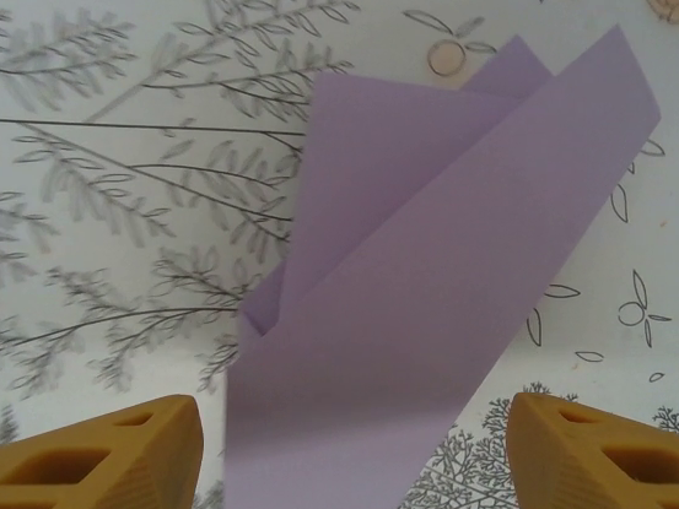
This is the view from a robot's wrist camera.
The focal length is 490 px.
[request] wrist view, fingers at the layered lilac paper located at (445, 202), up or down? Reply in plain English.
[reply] In image space, the end effector points at the layered lilac paper located at (445, 202) after moving up.
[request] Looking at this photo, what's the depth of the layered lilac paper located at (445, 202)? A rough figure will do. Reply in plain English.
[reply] From where the picture was taken, the layered lilac paper located at (445, 202) is about 10 centimetres away.
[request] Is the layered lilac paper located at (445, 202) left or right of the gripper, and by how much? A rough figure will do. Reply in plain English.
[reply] The left/right gap between the gripper fingers and the layered lilac paper located at (445, 202) measures 2 centimetres right.
